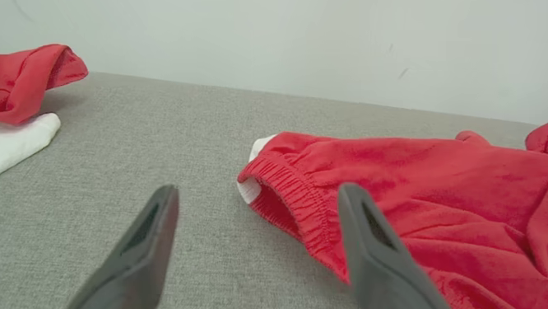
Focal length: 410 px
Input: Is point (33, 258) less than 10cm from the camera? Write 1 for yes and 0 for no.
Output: 0
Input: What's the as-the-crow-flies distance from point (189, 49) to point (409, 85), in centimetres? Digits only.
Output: 33.1
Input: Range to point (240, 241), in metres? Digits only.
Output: 0.220
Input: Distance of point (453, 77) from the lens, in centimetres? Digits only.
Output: 62.3
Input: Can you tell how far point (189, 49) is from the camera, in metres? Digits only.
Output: 0.565
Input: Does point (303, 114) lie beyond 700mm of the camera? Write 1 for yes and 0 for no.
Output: 0
